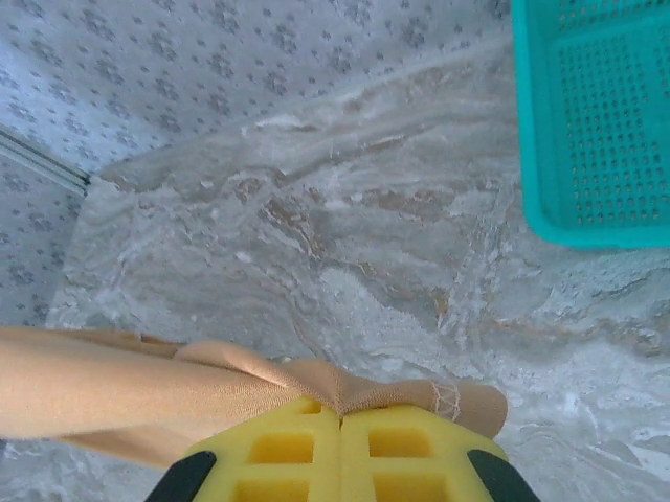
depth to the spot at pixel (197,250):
64.1 centimetres.
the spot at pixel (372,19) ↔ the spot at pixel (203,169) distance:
36.7 centimetres.
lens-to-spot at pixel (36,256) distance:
81.4 centimetres.
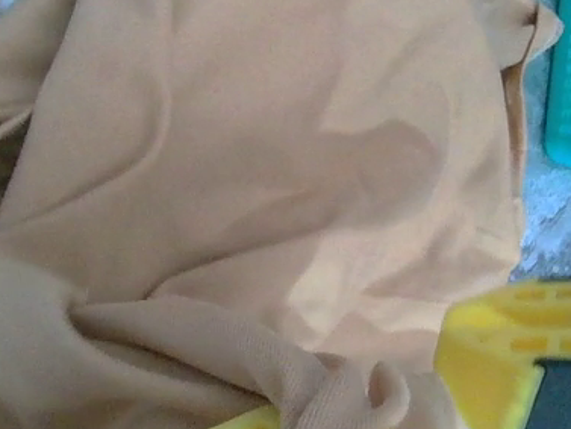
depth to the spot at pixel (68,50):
16.2 centimetres.
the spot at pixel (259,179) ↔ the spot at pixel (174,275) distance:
5.0 centimetres.
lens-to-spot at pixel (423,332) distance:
31.2 centimetres.
